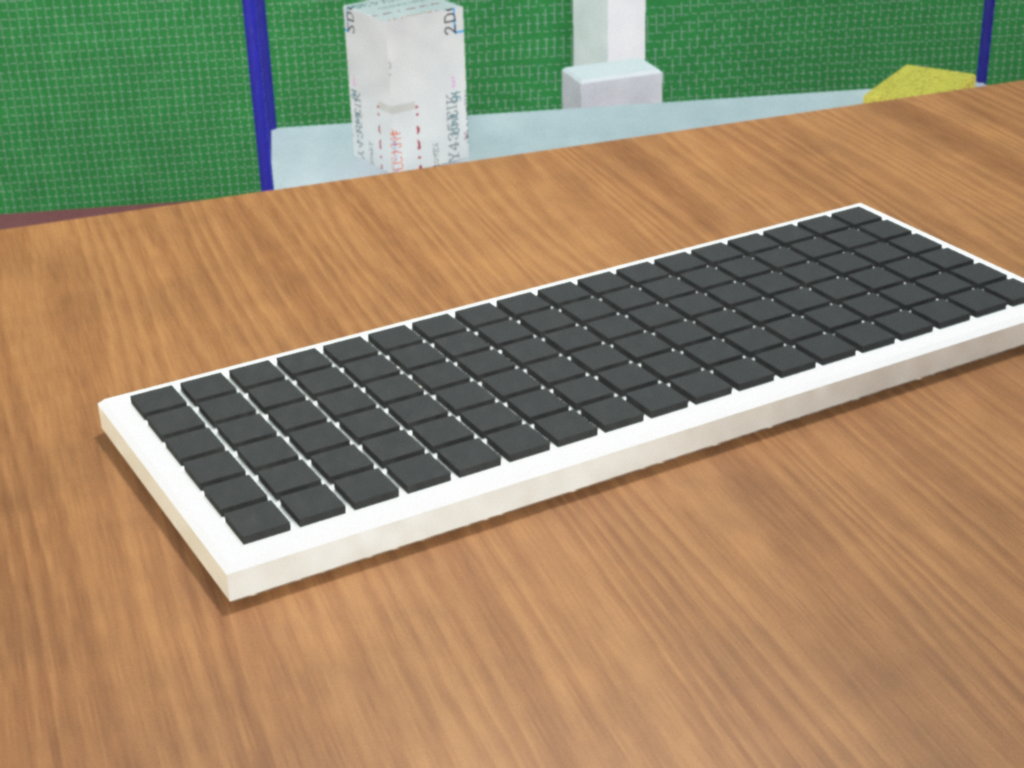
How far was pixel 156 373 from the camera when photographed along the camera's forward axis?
0.65m

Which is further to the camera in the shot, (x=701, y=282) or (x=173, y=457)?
(x=701, y=282)

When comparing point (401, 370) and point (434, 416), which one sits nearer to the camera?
point (434, 416)

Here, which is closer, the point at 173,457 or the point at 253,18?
the point at 173,457

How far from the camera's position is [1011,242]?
2.447 ft

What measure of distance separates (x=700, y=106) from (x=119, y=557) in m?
1.06

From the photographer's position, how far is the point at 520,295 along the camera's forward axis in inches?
26.28

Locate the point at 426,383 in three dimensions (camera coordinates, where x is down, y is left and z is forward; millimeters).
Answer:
(0, 31, 601)

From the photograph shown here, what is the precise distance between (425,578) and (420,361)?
12.0 cm

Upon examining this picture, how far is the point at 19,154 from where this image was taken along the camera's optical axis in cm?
272.3

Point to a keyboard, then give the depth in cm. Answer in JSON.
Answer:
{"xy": [549, 390], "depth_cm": 60.0}

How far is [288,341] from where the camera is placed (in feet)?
2.21

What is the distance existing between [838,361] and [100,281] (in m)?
0.33

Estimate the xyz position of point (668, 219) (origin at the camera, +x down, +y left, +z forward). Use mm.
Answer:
(-78, -74, 781)

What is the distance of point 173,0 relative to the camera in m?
2.64

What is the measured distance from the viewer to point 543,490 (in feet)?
1.82

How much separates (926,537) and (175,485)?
0.806ft

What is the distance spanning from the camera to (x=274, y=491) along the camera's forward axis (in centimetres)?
53.7
